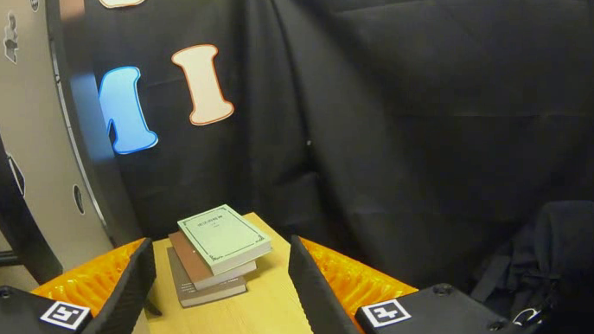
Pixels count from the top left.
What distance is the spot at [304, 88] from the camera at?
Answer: 92.4 centimetres
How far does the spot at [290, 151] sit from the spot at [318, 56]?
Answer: 39.4 centimetres
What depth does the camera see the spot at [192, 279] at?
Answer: 59.5 centimetres
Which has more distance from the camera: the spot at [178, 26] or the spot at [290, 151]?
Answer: The spot at [290, 151]
